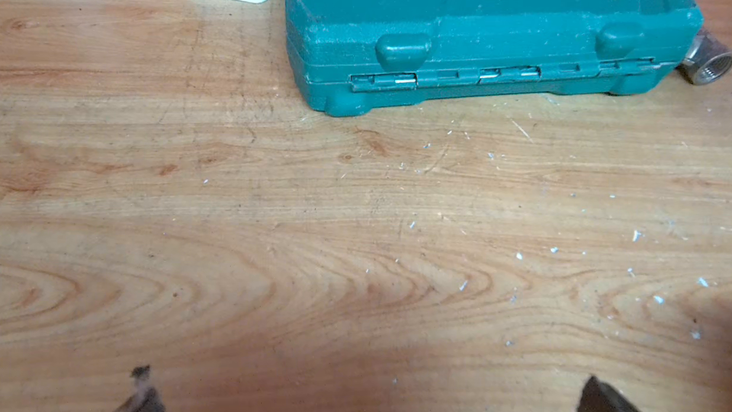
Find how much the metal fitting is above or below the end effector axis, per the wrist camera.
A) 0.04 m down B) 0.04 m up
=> B
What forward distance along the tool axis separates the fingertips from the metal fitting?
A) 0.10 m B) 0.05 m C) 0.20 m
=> C
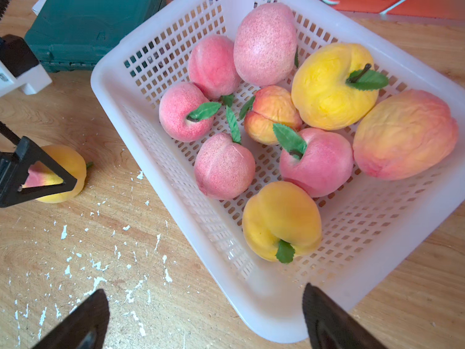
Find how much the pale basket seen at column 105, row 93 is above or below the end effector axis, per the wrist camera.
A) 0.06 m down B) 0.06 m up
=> B
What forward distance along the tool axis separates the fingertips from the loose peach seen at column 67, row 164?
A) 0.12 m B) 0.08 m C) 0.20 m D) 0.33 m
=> C
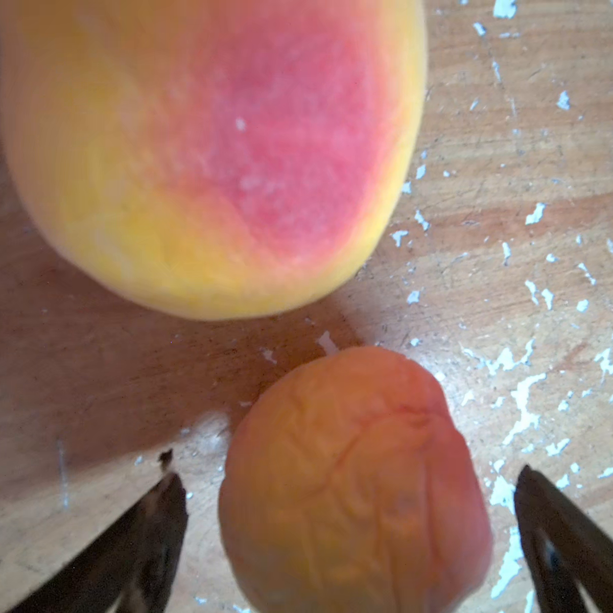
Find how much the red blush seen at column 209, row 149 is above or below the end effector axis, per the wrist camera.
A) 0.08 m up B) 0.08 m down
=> A
